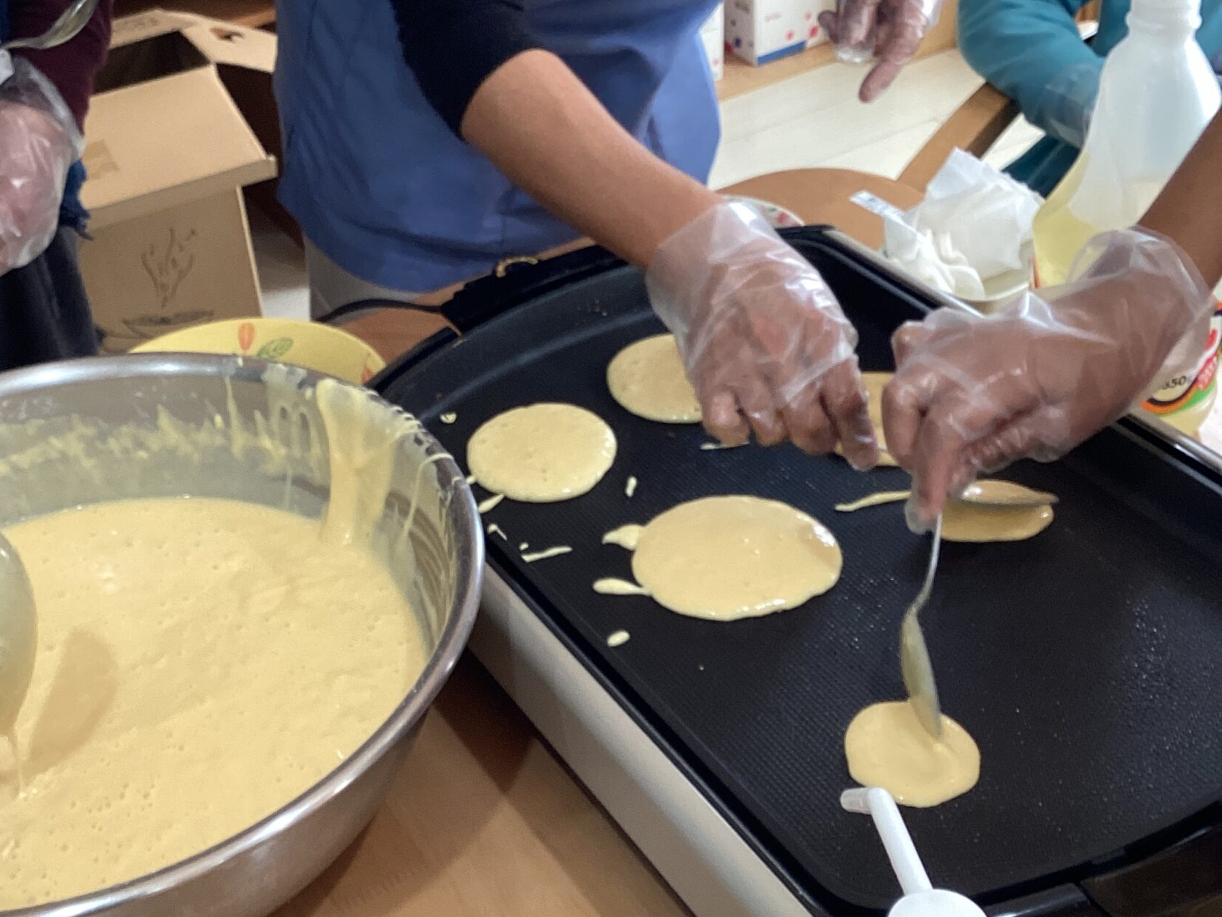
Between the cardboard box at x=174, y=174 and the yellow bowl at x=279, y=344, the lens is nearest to the yellow bowl.
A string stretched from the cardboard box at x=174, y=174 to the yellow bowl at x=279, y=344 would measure 30.1 inches.
